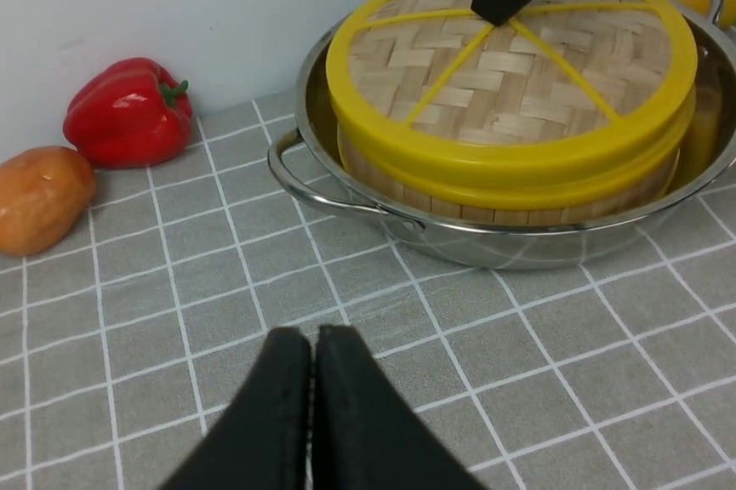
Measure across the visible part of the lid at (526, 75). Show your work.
Real size ~ 20.6 cm
Edges: (326, 66), (692, 83)
Size in the image = sqrt((692 - 326)**2 + (83 - 66)**2) = 366 px
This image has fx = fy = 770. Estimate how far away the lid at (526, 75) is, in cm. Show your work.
Distance = focal length * real size / size in the image = 770 * 20.6 / 366 = 43.3 cm
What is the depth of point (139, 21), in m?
0.557
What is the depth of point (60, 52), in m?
0.552
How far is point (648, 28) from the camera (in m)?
0.458
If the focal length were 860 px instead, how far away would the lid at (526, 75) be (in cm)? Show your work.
Distance = focal length * real size / size in the image = 860 * 20.6 / 366 = 48.4 cm
